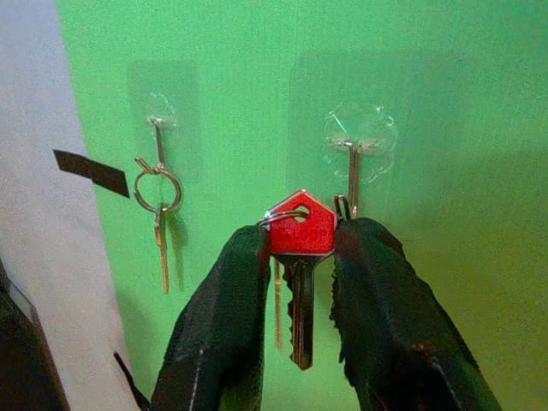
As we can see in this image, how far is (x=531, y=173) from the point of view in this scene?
0.255ft

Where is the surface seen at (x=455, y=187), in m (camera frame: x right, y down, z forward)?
(0.047, -0.004, 0.089)

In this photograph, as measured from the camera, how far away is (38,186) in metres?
0.307

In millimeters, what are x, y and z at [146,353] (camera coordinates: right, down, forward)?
(-92, 110, 251)

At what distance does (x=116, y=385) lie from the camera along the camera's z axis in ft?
1.070

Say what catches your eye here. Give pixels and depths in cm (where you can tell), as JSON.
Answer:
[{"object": "green wall panel", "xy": [480, 171], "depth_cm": 8.4}, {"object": "key ring", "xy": [279, 217]}, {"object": "clear adhesive hook", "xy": [356, 167]}, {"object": "red-headed key", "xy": [300, 234], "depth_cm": 10.7}]

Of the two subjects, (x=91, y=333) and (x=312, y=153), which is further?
(x=91, y=333)

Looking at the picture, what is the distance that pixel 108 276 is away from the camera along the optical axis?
0.260 m

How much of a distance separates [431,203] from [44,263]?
0.409 m

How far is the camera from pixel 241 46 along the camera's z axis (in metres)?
0.119

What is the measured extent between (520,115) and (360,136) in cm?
3.8

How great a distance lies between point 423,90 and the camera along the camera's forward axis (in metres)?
0.087

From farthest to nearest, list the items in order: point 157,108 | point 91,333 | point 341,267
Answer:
point 91,333
point 157,108
point 341,267

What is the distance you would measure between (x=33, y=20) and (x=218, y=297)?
0.801 feet

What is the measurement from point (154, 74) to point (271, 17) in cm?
6.9

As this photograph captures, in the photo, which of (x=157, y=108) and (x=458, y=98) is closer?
(x=458, y=98)

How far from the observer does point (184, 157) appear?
0.156 metres

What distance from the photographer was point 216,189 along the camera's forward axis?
14.8cm
